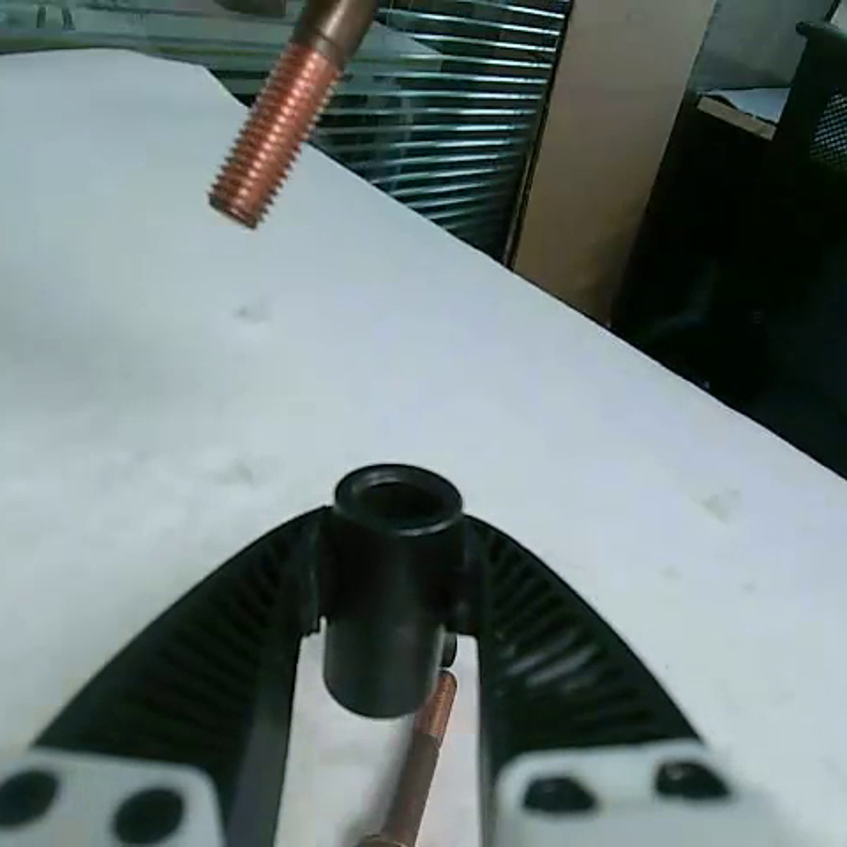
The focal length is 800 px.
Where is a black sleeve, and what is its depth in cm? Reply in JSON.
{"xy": [394, 592], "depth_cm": 12.3}
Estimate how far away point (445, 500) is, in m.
0.128
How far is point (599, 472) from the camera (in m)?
0.375
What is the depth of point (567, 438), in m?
0.391
